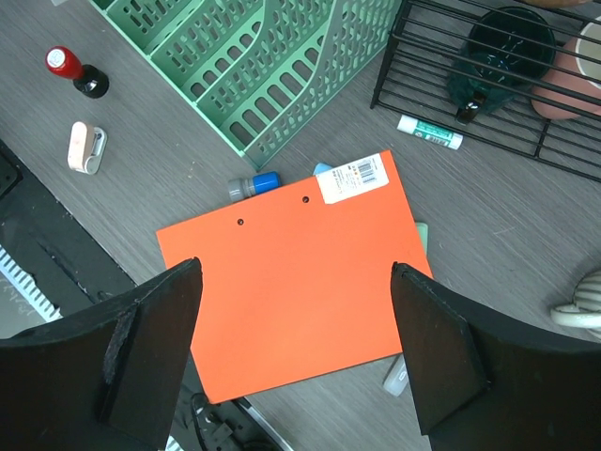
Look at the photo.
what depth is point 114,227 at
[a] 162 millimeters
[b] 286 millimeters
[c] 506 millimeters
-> c
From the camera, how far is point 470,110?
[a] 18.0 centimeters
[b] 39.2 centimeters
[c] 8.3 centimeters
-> b
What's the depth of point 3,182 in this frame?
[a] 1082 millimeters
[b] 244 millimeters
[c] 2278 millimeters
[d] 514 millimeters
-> d
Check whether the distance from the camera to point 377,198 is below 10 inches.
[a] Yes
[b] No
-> b
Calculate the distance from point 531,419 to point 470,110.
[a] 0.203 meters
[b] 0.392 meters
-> b
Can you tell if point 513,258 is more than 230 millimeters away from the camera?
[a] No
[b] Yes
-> b
